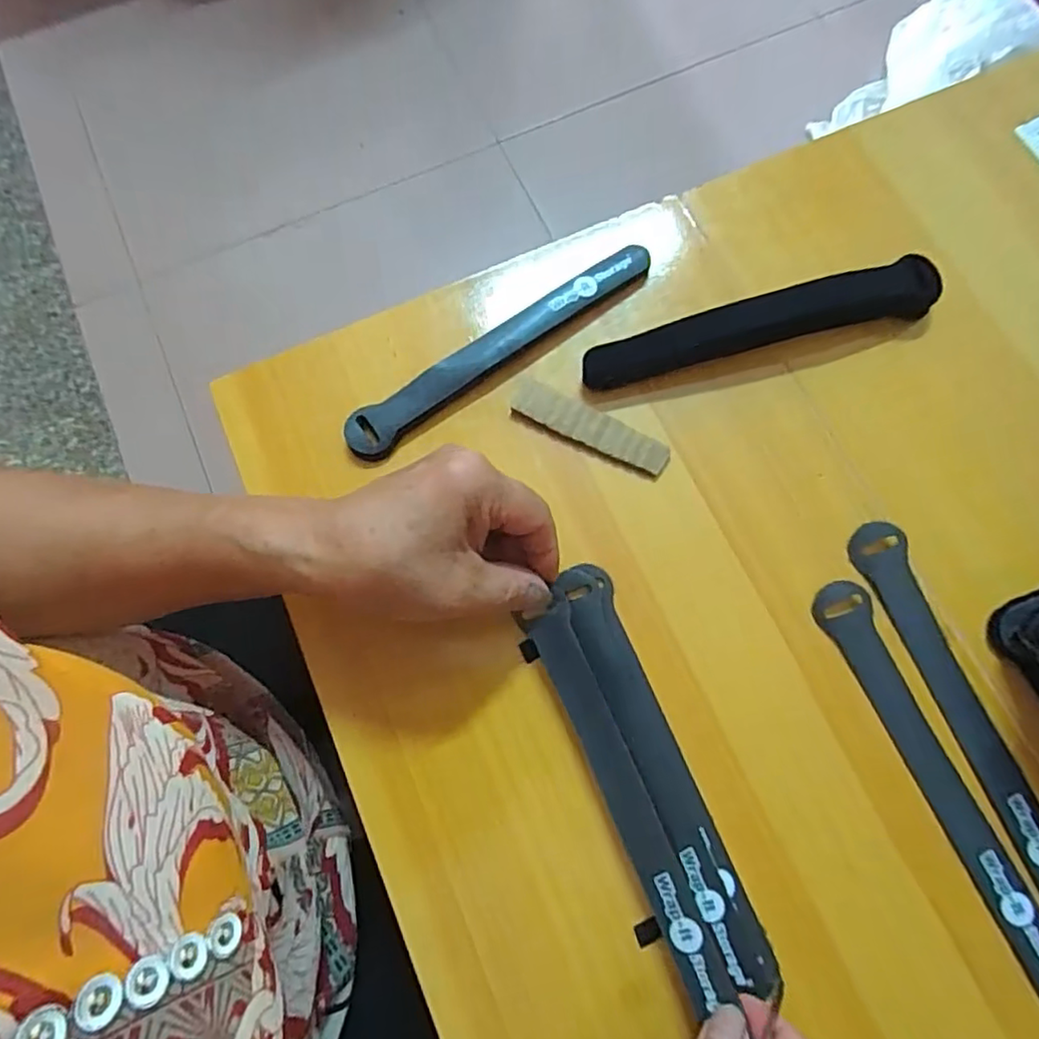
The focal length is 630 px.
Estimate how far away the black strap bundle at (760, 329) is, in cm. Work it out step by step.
Opposite edges: (582, 377), (942, 279)
True span ≈ 20.3 cm
Span in the image = sqrt((942 - 582)^2 + (377 - 279)^2) = 373 px
Depth = focal length * true span / span in the image = 630 * 20.3 / 373 = 34.3 cm
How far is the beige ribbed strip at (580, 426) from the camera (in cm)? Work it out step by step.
Opposite edges: (512, 392), (668, 463)
True span ≈ 9.2 cm
Span in the image = sqrt((668 - 512)^2 + (463 - 392)^2) = 171 px
Depth = focal length * true span / span in the image = 630 * 9.2 / 171 = 33.9 cm
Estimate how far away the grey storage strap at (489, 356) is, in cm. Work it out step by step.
Opposite edges: (348, 450), (640, 246)
True span ≈ 19.6 cm
Span in the image = sqrt((640 - 348)^2 + (450 - 246)^2) = 356 px
Depth = focal length * true span / span in the image = 630 * 19.6 / 356 = 34.7 cm
